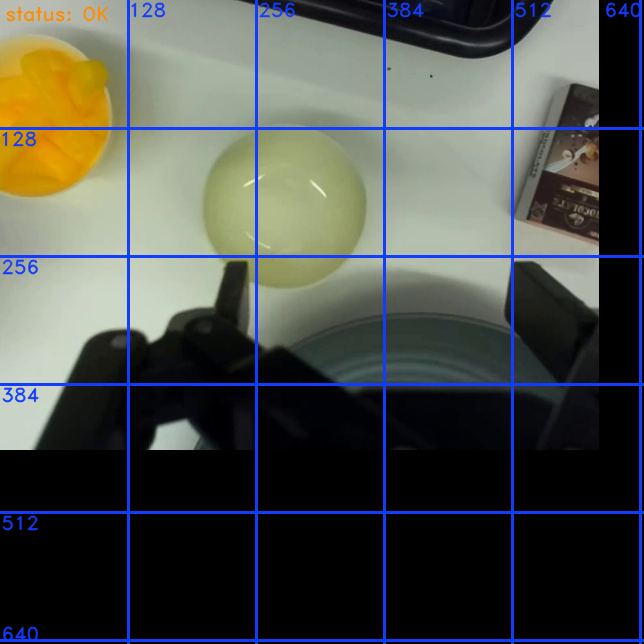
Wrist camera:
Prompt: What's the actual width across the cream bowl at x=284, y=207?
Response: about 94 millimetres

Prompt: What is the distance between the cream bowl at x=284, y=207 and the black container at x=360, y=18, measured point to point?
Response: about 108 millimetres

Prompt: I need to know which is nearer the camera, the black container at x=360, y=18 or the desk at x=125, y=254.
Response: the black container

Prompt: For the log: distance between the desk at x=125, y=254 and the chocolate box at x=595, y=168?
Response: about 263 millimetres

